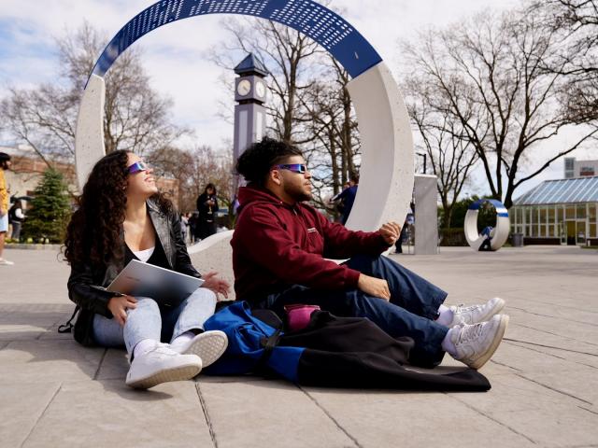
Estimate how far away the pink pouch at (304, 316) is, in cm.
287.9
